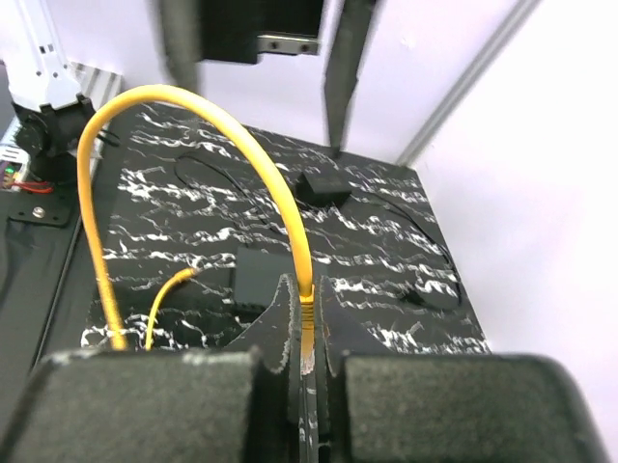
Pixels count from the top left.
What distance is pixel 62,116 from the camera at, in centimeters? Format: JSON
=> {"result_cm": 47.7}
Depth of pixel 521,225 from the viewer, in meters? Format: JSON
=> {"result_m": 0.715}
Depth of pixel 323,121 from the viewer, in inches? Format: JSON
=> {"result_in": 36.4}
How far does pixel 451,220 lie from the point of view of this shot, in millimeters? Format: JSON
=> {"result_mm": 896}
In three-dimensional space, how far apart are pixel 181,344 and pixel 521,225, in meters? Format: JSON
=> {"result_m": 0.635}
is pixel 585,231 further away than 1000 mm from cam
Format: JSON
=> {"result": false}
